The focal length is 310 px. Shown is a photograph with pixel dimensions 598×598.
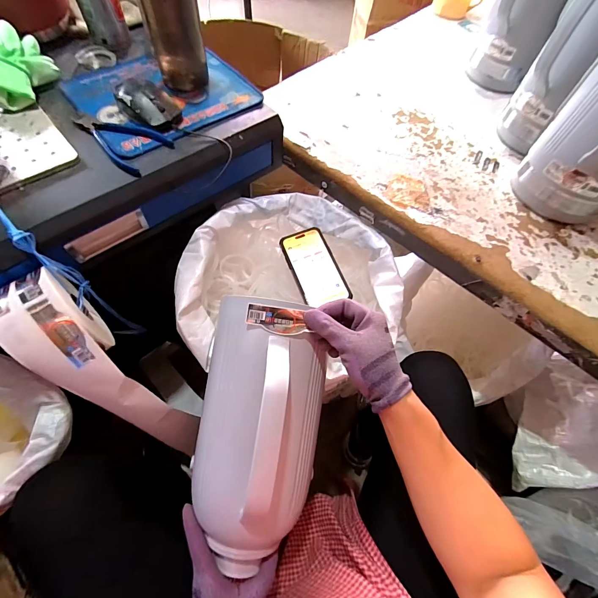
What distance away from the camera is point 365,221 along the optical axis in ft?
1.906

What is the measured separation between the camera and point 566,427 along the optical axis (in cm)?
65.0

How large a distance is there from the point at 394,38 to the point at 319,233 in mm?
625

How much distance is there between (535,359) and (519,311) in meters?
0.259

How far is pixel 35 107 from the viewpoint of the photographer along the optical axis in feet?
1.486

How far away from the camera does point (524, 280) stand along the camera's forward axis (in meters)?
0.477

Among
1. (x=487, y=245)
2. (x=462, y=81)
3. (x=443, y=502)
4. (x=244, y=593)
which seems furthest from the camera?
(x=462, y=81)

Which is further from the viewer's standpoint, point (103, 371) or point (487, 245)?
point (487, 245)

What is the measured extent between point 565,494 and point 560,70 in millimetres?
761

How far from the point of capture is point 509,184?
58.3 centimetres

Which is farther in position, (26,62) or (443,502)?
(26,62)

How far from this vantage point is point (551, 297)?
18.46 inches

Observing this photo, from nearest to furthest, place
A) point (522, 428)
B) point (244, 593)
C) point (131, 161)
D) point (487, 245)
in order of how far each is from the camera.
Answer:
point (244, 593), point (131, 161), point (487, 245), point (522, 428)

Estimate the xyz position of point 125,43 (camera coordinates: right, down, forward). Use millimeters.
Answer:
(-306, -452, 553)

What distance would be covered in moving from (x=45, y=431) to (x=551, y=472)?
937mm

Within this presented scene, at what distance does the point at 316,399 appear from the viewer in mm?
398

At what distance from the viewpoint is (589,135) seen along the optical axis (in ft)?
1.420

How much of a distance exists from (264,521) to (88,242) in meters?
0.419

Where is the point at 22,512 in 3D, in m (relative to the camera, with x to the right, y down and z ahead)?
(-0.343, 0.265, 0.387)

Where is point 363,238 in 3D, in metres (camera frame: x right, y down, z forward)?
(0.117, -0.110, 0.569)

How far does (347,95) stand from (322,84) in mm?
60

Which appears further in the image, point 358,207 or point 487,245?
point 358,207

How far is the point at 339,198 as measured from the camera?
1.915 feet
